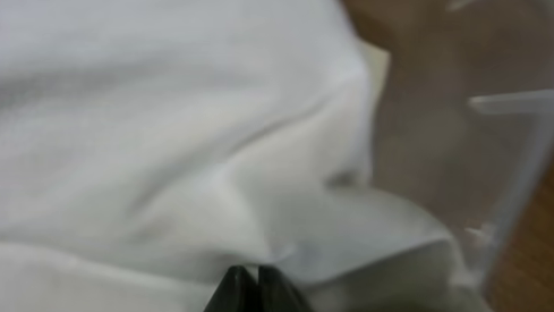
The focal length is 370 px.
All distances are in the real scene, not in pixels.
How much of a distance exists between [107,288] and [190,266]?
4.1 centimetres

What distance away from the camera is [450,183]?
262 millimetres

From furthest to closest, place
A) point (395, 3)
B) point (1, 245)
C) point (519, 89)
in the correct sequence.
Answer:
point (519, 89), point (395, 3), point (1, 245)

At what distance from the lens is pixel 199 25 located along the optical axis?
0.18 meters

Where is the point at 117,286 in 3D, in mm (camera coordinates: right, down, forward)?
(-76, 62, 171)

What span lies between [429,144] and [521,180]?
8.2 centimetres

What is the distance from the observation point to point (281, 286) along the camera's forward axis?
0.259ft

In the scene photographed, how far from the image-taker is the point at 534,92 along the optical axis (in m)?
0.28

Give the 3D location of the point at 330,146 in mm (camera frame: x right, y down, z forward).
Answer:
(28, -5, 194)

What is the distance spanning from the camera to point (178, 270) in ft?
0.58

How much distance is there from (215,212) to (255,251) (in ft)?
0.09

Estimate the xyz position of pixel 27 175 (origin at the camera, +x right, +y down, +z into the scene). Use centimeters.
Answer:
(-11.5, 0.9, 16.4)

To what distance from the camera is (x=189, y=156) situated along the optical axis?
0.17m

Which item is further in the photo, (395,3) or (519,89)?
(519,89)

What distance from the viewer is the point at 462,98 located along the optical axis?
0.26 meters

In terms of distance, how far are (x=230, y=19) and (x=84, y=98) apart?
8.1 centimetres

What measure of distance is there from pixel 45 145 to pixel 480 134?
10.80 inches

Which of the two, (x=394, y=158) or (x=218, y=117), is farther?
(x=394, y=158)

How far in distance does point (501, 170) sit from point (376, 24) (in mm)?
141

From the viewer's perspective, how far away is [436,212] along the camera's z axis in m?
0.26

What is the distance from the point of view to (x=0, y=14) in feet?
0.54

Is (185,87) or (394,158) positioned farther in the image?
(394,158)

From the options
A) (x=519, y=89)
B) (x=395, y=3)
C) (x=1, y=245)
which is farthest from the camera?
(x=519, y=89)
